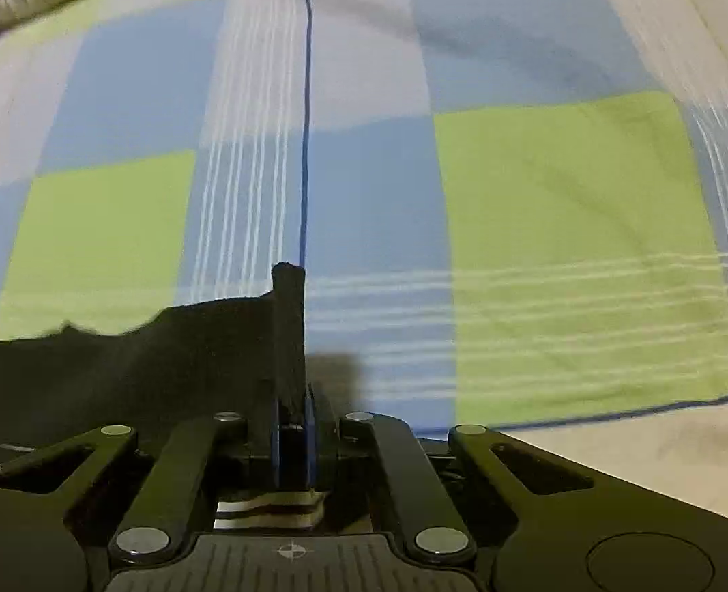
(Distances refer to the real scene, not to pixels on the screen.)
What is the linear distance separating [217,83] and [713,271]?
305mm

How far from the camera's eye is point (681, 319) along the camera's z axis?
0.201m

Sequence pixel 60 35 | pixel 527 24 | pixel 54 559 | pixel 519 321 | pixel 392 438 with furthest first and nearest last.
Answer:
pixel 60 35
pixel 527 24
pixel 519 321
pixel 392 438
pixel 54 559

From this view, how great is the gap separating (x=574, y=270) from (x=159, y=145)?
244mm

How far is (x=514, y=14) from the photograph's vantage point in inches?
10.89

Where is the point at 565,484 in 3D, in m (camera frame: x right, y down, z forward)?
(0.034, 0.031, 0.075)

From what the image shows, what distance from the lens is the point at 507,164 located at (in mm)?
241

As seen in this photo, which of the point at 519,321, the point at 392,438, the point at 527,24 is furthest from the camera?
the point at 527,24

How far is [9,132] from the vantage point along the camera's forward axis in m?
0.324

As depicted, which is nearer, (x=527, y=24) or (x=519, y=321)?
(x=519, y=321)

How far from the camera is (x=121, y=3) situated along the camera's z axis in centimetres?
36.1

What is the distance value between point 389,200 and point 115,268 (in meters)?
0.153

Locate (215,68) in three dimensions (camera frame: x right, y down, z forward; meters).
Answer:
(-0.095, -0.150, 0.300)

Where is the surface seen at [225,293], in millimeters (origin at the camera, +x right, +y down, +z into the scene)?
(-67, -1, 240)

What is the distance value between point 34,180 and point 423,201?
267mm

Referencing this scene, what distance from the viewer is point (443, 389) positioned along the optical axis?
0.685 ft

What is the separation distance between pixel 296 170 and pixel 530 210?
12.1 cm

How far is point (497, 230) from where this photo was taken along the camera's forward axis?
23.0 centimetres

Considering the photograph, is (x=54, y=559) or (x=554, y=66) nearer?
(x=54, y=559)

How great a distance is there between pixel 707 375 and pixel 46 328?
1.125 feet

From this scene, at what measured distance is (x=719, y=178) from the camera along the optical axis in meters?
0.220

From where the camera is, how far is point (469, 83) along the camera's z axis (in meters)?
0.263
